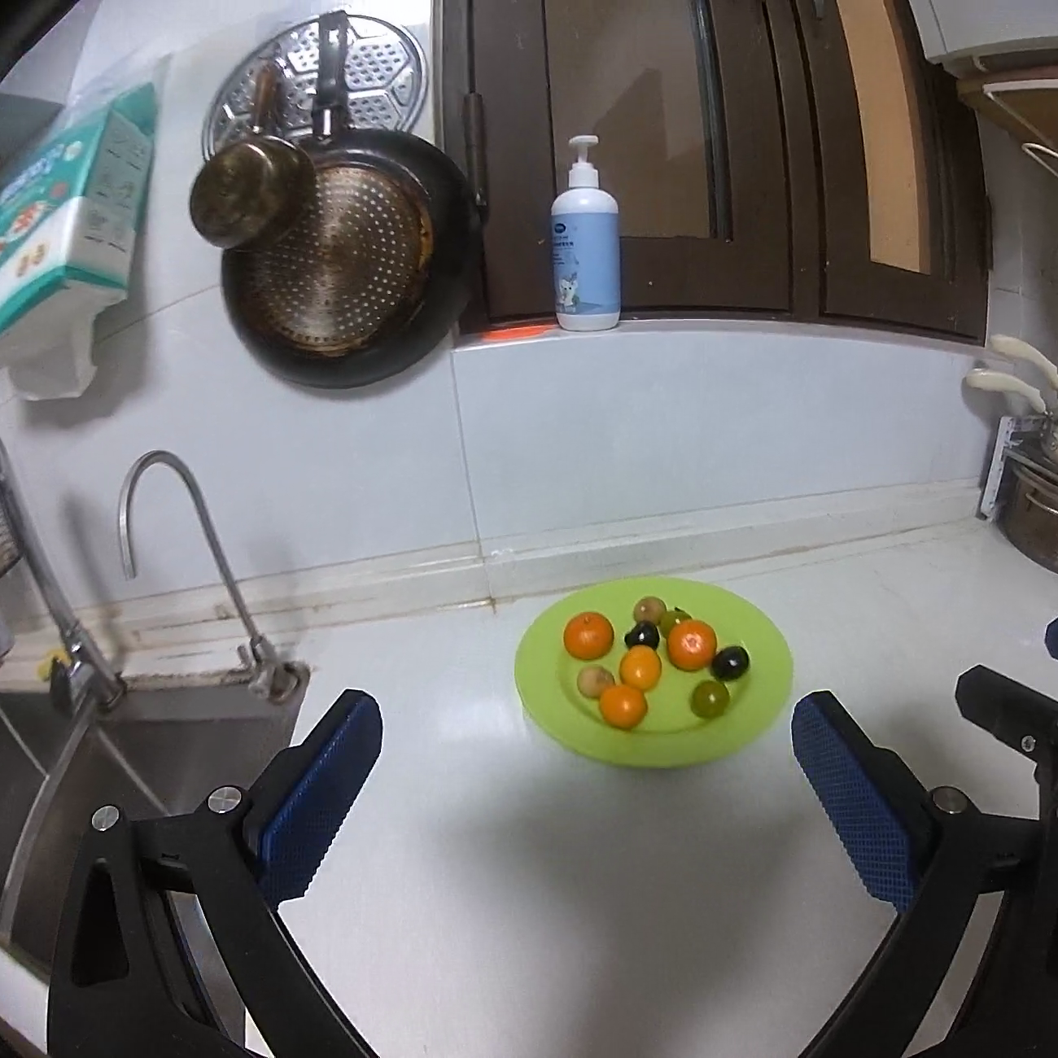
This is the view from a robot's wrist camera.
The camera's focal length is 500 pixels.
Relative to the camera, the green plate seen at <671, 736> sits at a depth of 12.8 in.
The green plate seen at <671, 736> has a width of 8.5 in.
